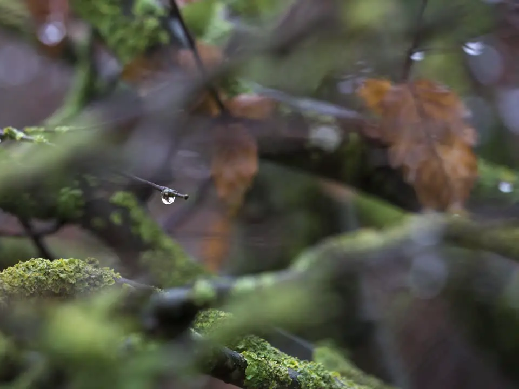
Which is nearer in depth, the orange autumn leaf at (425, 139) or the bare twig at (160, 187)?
The closer one is the bare twig.

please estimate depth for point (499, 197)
Estimated at 441 mm.

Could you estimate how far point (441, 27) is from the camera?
The camera is 415 mm from point (441, 27).

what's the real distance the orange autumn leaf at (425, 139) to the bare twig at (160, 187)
Approximately 141 mm.

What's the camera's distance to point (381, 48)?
The depth is 445 mm.

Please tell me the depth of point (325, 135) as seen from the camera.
449 mm.

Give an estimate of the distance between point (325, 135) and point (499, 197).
Looks like 83 mm.

